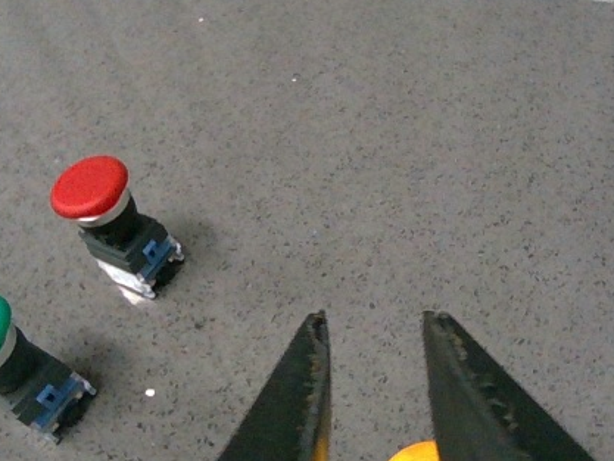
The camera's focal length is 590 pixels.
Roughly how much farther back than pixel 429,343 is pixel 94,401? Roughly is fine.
20 centimetres.
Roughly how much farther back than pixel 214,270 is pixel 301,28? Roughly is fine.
14 centimetres.
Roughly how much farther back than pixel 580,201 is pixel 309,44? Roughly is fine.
14 centimetres.
